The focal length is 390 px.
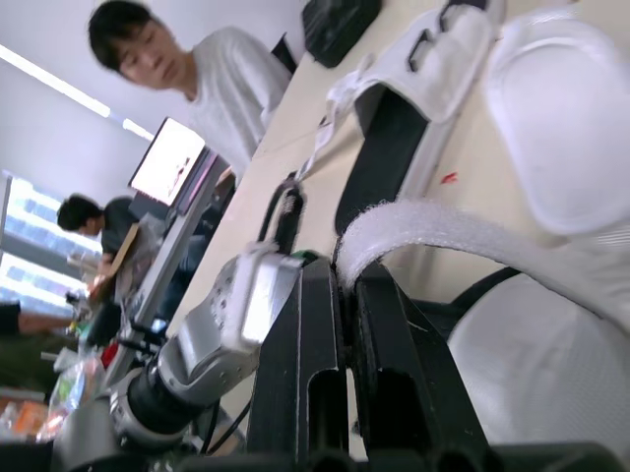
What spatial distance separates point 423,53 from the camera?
1.015 ft

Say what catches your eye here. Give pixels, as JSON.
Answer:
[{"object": "strap", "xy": [443, 226]}]

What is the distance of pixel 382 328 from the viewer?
0.066 meters

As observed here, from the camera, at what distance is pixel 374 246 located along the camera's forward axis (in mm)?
76

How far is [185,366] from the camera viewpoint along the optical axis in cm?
26.5

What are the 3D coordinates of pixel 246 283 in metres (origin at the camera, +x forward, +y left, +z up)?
(0.165, 0.030, -0.019)

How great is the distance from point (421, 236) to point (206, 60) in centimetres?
110.4

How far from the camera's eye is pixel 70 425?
308 millimetres

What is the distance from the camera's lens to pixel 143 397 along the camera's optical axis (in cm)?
28.3

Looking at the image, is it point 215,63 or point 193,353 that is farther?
point 215,63

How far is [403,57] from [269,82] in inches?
29.37

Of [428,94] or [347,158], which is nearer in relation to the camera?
[428,94]

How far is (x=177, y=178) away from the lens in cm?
156.5

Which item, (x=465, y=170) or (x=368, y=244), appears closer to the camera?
(x=368, y=244)

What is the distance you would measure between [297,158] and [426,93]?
285mm

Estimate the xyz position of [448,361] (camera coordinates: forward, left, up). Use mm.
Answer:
(64, -22, -21)

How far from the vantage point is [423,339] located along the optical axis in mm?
67

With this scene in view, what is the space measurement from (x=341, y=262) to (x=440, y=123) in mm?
268
